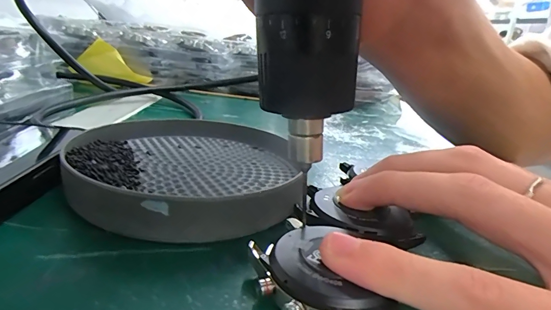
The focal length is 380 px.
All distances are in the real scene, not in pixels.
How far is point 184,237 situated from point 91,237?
3.5 cm

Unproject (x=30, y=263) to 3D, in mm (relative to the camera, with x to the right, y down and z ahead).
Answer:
(-78, 35, 120)

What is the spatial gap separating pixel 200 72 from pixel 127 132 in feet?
0.783

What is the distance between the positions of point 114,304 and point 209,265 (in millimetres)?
33

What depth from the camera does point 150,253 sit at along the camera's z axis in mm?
133

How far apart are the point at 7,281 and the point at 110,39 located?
390mm

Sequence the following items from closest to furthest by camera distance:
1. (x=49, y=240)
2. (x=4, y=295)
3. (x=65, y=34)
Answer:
(x=4, y=295) < (x=49, y=240) < (x=65, y=34)

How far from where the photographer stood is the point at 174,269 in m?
0.128

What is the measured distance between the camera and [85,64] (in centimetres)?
42.5

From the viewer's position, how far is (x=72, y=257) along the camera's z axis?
0.416ft

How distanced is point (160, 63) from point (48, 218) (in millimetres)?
326

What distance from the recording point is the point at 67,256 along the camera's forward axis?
0.415ft

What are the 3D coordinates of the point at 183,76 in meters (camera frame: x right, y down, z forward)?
(-0.109, -0.094, 0.446)

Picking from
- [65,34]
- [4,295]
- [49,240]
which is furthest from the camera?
[65,34]

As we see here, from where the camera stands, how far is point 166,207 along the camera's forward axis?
13.3cm

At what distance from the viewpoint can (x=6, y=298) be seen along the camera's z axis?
4.15 inches

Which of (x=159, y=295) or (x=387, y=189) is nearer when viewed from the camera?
(x=159, y=295)

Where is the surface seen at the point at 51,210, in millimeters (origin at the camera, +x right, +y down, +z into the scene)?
(-90, 22, 151)

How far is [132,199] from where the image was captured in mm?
134

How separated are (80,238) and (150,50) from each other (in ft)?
1.123

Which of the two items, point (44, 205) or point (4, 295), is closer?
point (4, 295)

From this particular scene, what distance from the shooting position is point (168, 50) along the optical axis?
0.440 m
